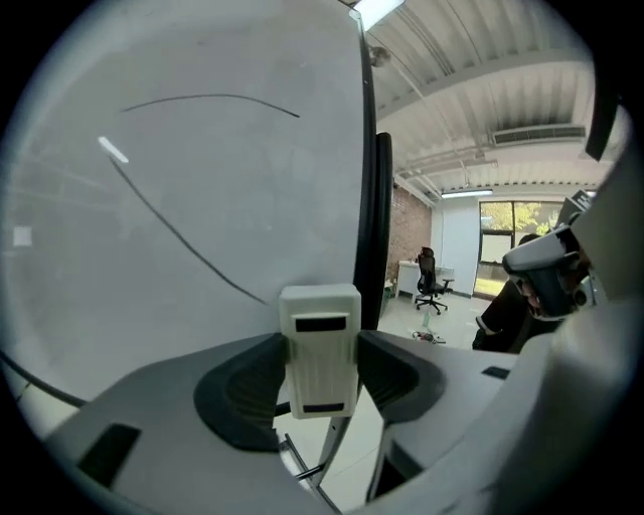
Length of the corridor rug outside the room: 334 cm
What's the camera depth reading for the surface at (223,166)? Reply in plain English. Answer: The distance between the lens and the surface at (223,166) is 8.5 cm.
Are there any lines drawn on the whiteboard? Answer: Yes, there are.
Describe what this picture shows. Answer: A gripper holds a pale block with dark slots in front of a whiteboard marked with two curved lines, with a bright room, an office chair and a person in the background.
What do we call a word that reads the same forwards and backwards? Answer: It is called a palindrome.
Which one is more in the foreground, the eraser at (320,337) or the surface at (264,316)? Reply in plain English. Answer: Comparing how far the eraser at (320,337) and the surface at (264,316) are from the camera, the nearer is the eraser at (320,337).
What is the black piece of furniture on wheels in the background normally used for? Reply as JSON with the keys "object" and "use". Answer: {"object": "office chair", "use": "sitting on, usually at a desk"}
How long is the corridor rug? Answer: 334 cm
